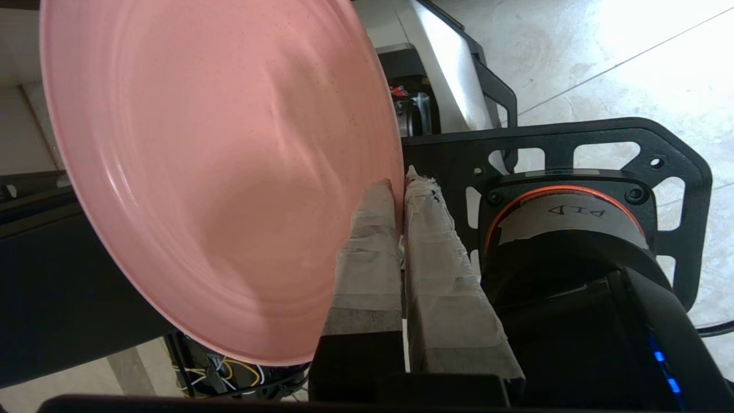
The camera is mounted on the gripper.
Input: depth from camera for the pink plate near (217,172)
Output: About 0.201 metres from the camera.
Input: What's the depth to pixel (123,24)?
Output: Somewhere near 0.177 metres.
Input: I want to know how far pixel (97,169) is from the camera.
Output: Close to 0.193 metres.
Input: How far back from the lens is pixel (196,234)?
Output: The camera is 0.207 metres from pixel (196,234).
Input: Please determine whether pixel (108,218) is closer to the camera than pixel (633,181). True or false?
Output: True.
Input: Which is at less depth: pixel (631,210) or pixel (223,374)?
Output: Pixel (631,210) is closer.
